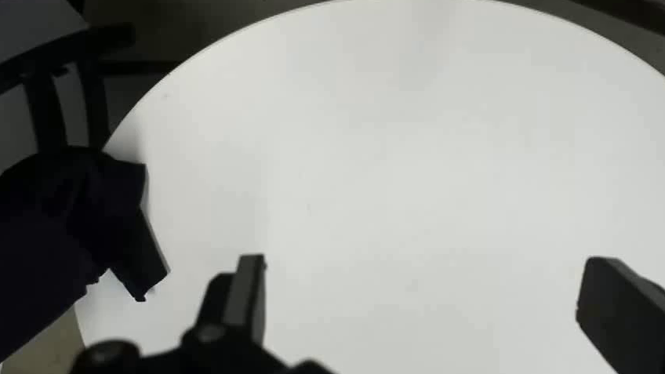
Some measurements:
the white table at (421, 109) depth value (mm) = 621
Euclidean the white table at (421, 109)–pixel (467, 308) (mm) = 264
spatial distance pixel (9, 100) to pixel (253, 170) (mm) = 401
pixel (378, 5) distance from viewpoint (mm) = 582
